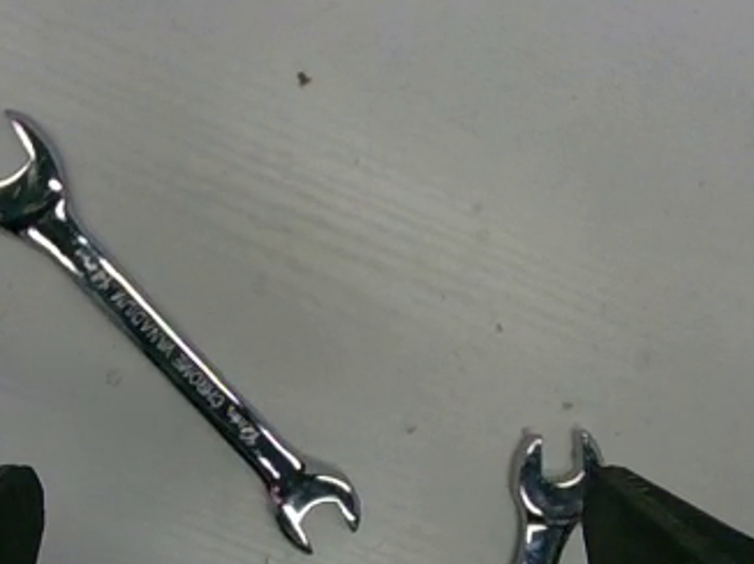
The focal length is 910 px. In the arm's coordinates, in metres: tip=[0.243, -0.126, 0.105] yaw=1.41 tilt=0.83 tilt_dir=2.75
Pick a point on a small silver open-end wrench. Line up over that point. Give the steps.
Small silver open-end wrench: pixel (26, 202)
Where the gripper would land: (233, 417)
Error right in the picture ≈ -0.053 m
Error up in the picture ≈ 0.058 m
Picture right, in the arm's axes = (cos(yaw), sin(yaw)) = (cos(1.41), sin(1.41)) = (0.160, 0.987)
Picture up, in the arm's axes = (-sin(yaw), cos(yaw)) = (-0.987, 0.160)
Move = error right · picture right + error up · picture up = -0.053 · (0.160, 0.987) + 0.058 · (-0.987, 0.160) = (-0.066, -0.043) m
New position = tip + move = (0.243, -0.126) + (-0.066, -0.043) = (0.177, -0.169) m
Distance to move = √((-0.066)² + (-0.043)²) = 0.079 m
Already lined up (within 0.02 m)? 0.079 ≥ 0.02, so no
